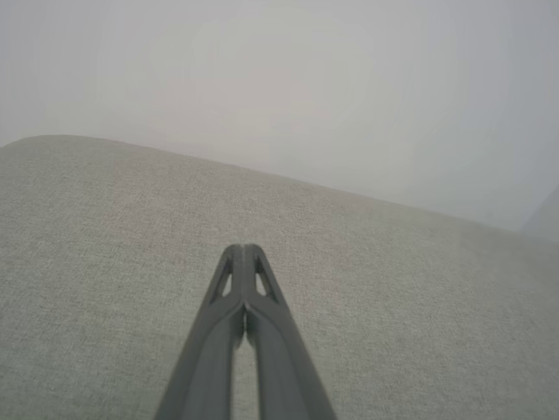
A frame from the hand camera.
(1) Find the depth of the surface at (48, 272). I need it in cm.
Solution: 21.3 cm
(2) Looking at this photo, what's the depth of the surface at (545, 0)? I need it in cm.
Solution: 51.1 cm
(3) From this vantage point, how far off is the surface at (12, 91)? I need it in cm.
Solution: 53.7 cm
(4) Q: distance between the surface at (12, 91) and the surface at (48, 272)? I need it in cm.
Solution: 54.1 cm
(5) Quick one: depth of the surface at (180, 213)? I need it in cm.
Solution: 31.0 cm
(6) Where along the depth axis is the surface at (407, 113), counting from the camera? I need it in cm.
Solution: 61.7 cm
